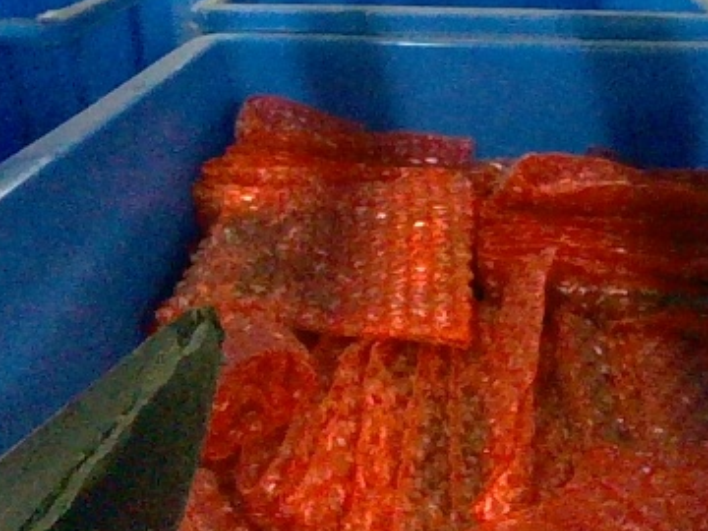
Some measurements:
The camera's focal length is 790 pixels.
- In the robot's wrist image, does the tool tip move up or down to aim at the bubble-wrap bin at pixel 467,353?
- down
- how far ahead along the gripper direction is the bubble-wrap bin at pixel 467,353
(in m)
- roughly 0.17m
